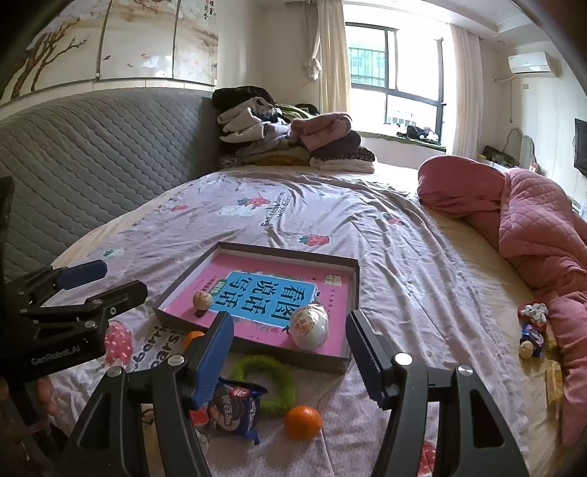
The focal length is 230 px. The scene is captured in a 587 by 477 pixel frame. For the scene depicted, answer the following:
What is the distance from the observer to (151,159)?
2.773 feet

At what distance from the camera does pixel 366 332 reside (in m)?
0.093

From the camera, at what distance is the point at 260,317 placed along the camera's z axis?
33.3 cm

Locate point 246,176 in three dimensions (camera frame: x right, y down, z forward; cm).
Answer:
(-21.2, -37.7, 100.0)

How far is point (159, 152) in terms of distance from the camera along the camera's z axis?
0.887m

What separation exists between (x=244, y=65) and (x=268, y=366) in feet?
9.235

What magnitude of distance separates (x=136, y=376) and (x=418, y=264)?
0.519m

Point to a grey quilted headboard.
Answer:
(92, 173)

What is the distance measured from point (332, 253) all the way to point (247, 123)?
45.55 inches

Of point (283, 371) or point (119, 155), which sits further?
point (119, 155)

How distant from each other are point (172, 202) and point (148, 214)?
4.23 inches

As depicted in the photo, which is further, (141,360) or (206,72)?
(206,72)

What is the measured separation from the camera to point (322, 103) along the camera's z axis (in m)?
2.205

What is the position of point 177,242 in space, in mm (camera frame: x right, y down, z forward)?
(-294, -36, 528)

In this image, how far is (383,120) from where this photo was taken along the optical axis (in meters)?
2.749

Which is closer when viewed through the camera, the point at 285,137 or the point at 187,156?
the point at 187,156

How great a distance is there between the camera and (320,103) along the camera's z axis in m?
2.254

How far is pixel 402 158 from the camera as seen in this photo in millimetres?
2442
